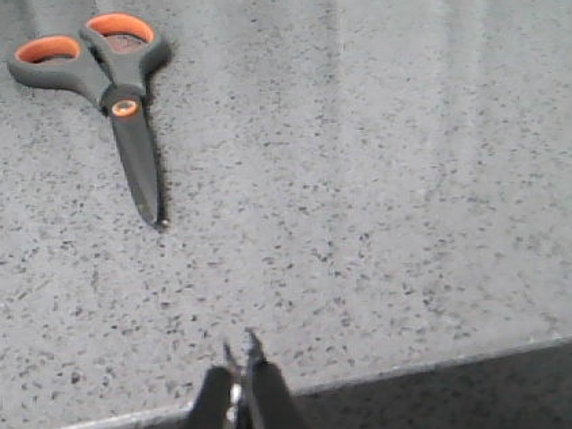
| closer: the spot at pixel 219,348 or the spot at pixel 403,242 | the spot at pixel 219,348 |
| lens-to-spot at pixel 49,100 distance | 319 millimeters |
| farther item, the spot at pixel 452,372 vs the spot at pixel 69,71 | the spot at pixel 69,71 |
